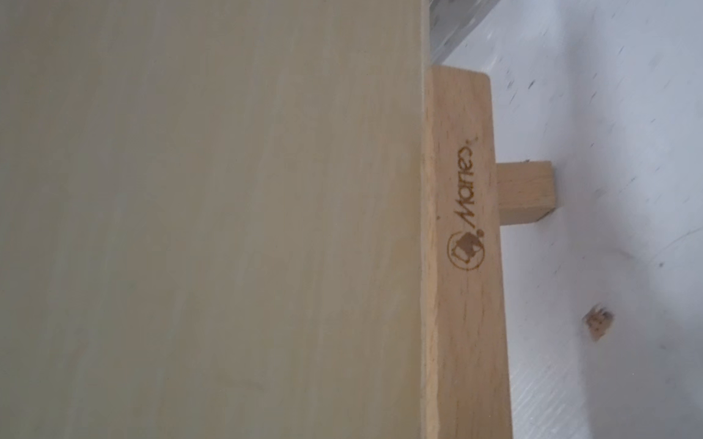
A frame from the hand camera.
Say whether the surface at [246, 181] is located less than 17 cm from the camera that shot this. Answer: Yes
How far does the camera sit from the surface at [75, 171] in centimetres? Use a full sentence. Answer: The distance between the lens and the surface at [75, 171] is 11.7 cm.
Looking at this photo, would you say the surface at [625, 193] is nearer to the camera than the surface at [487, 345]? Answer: No
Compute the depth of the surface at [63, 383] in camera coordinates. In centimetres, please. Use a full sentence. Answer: Along the camera's viewing axis, the surface at [63, 383] is 10.3 cm out.
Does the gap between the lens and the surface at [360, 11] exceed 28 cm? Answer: No
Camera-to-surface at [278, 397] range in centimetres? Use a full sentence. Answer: From where the picture was taken, the surface at [278, 397] is about 10.4 cm away.
